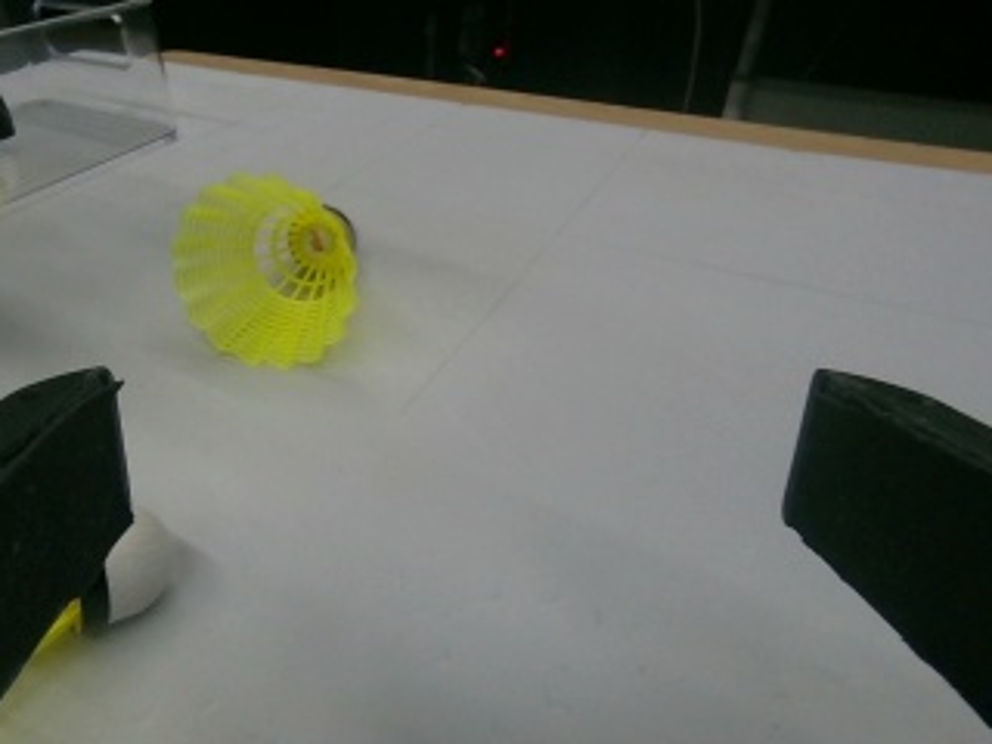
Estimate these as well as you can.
Tell me the width of the mid-table shuttlecock located at x=271, y=271 in the real world.
Answer: 61 mm
What distance is the mid-table shuttlecock located at x=271, y=271 from the camera at?
Answer: 235 mm
